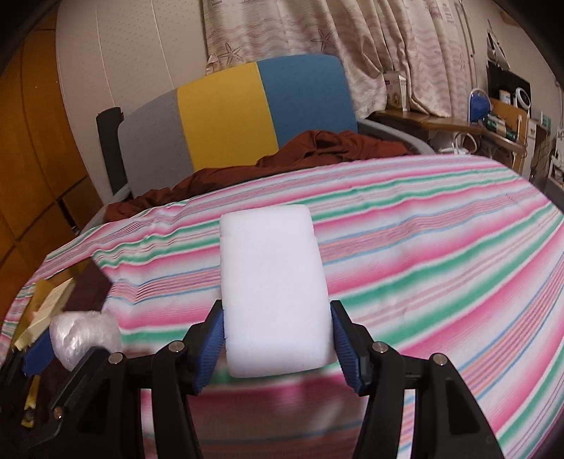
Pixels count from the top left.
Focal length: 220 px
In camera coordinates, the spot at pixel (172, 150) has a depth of 82.9 centimeters.
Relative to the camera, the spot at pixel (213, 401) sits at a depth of 12.4 centimeters.
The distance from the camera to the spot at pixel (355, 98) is 89.6 centimeters.
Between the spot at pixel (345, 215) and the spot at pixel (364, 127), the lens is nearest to the spot at pixel (345, 215).
